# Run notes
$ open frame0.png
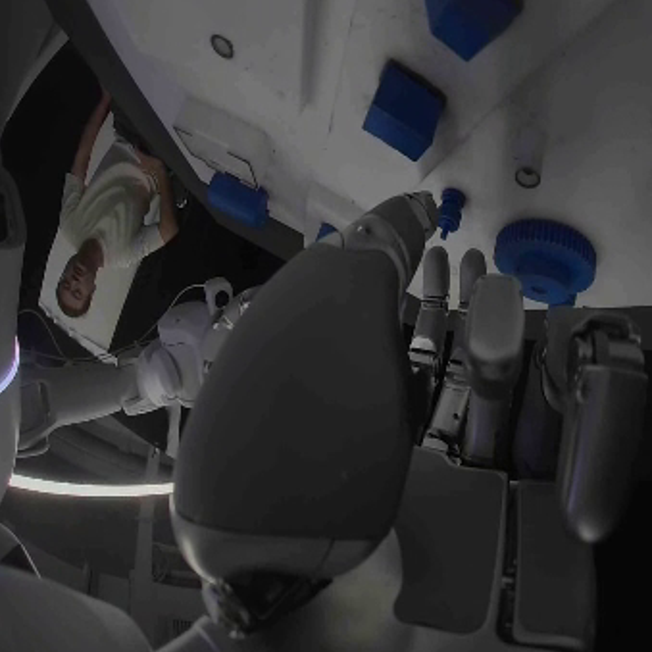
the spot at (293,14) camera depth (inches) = 2.3
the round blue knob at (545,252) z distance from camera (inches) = 3.9
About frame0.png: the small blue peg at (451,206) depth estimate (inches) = 4.6
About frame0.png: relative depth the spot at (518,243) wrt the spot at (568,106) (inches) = 2.5
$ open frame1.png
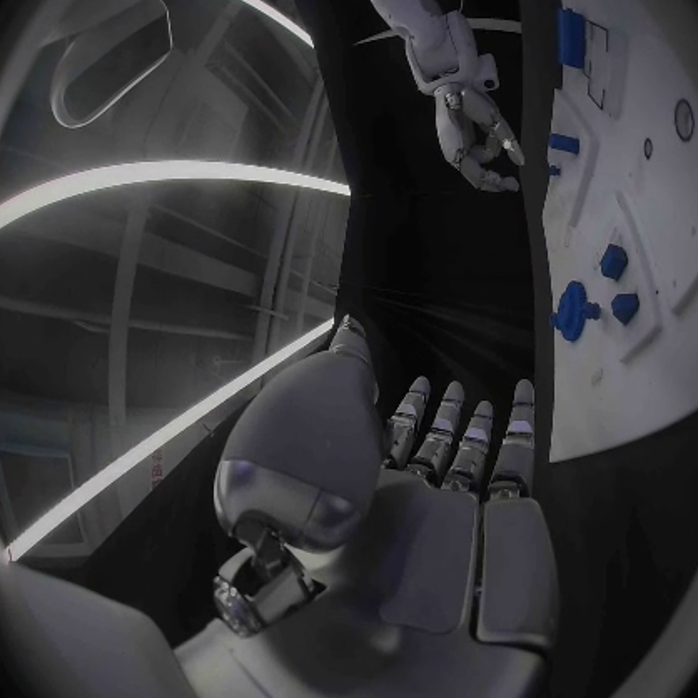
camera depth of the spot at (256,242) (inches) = 86.3
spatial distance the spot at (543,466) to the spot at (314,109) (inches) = 126.4
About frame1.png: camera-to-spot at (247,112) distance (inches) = 67.9
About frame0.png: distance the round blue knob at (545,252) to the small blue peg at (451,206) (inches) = 2.2
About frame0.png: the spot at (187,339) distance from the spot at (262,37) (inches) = 11.0
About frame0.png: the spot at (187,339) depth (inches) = 11.6
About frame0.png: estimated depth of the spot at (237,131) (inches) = 5.8
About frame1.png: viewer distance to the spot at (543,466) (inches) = 9.8
